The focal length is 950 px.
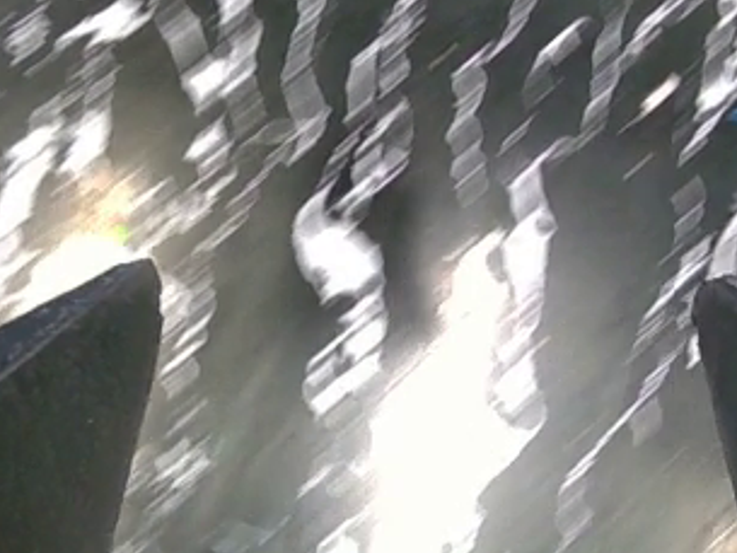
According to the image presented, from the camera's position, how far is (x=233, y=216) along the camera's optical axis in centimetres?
30.3

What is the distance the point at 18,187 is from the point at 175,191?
47 mm

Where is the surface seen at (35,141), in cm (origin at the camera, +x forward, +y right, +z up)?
(29.7, -10.3, 4.2)

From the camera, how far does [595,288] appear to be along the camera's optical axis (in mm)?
314

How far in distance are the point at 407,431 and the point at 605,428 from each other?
0.220ft

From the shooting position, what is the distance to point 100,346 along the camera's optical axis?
124mm

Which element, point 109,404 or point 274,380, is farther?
point 274,380

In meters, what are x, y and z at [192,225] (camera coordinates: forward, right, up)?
(0.303, -0.055, 0.017)

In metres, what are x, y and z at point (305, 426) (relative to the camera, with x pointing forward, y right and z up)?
(0.310, -0.019, -0.047)

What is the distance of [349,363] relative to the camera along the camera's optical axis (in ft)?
1.017

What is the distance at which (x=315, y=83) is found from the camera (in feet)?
0.991

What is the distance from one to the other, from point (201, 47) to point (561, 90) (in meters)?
0.119

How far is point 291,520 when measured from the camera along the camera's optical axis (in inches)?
12.30

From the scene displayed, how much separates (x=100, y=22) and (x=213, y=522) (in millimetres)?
161

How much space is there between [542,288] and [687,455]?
0.252ft

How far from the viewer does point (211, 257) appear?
304 millimetres

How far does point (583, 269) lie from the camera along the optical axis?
314 mm

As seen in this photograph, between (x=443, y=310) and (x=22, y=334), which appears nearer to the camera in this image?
(x=22, y=334)

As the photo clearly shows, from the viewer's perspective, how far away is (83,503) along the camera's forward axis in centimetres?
12.3
